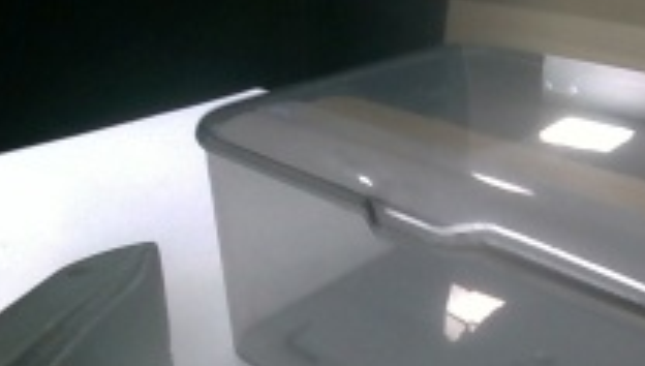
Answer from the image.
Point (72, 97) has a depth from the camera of 130 cm.
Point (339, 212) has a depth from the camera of 21 cm.
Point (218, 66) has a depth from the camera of 159 cm.
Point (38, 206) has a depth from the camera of 44 cm.
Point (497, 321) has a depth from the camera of 17 cm.
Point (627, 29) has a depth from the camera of 140 cm.
